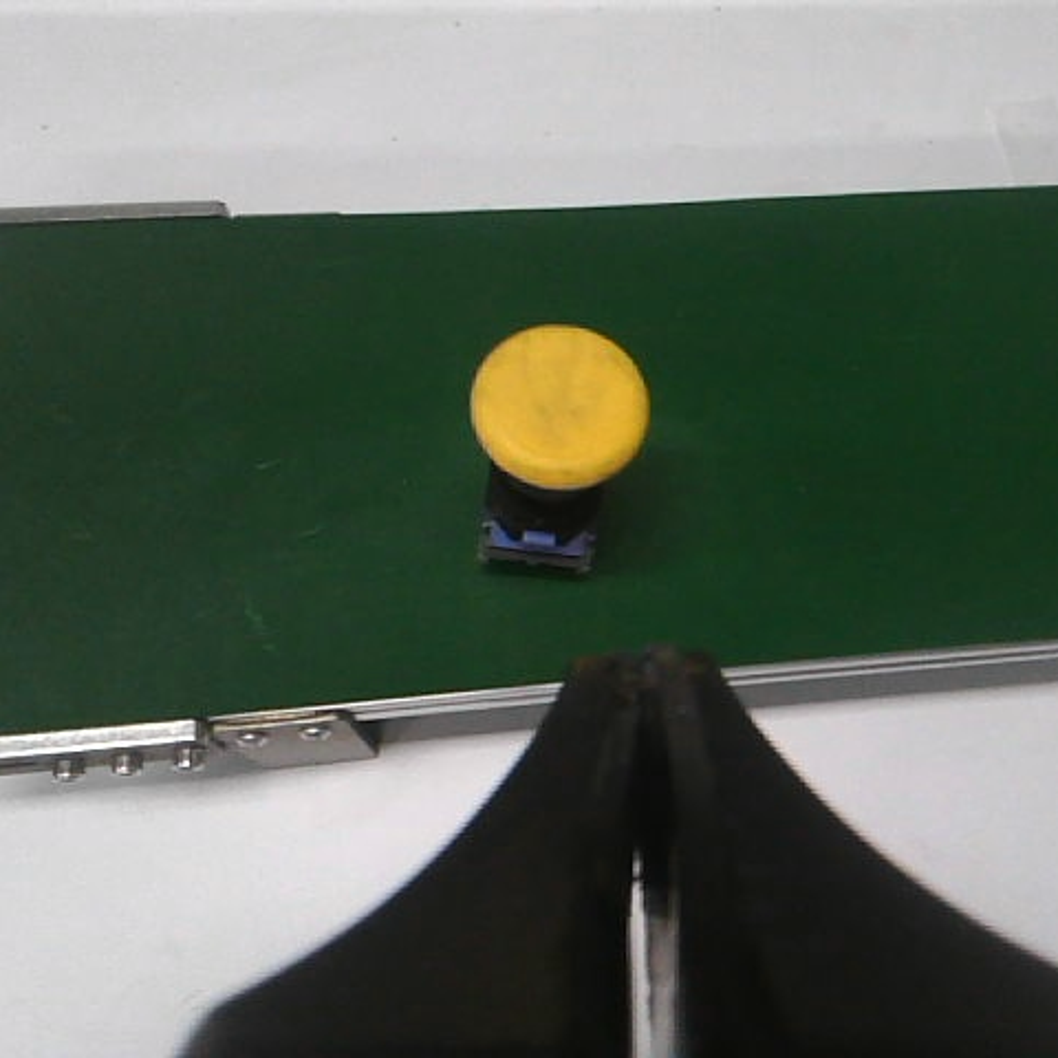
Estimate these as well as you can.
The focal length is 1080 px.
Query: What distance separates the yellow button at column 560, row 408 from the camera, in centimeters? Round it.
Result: About 23 cm
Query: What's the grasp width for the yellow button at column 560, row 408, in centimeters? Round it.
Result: About 4 cm
